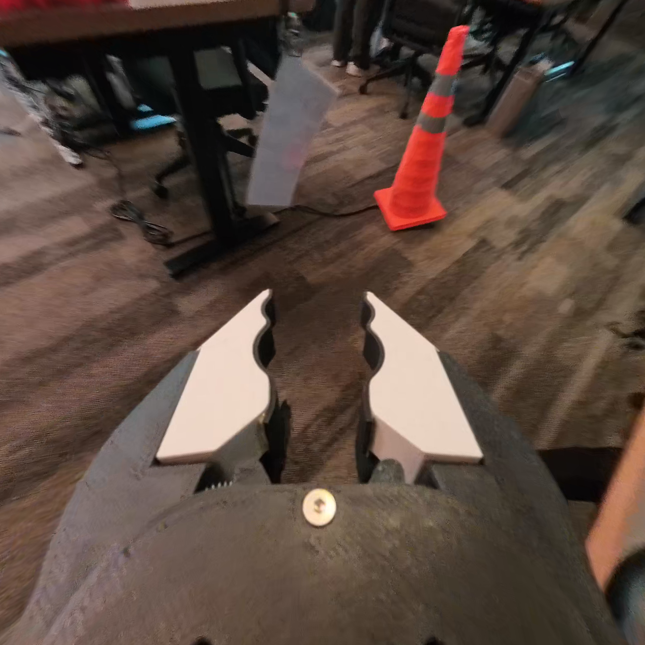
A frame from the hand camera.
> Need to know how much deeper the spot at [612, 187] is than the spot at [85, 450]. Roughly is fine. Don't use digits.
forty-four inches
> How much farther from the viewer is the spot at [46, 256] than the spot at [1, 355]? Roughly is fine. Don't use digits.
eight inches
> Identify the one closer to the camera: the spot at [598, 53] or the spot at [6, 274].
the spot at [6, 274]
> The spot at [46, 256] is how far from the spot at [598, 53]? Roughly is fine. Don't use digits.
two hundred thirty-six inches
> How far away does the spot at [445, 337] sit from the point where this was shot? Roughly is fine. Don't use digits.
forty-six inches
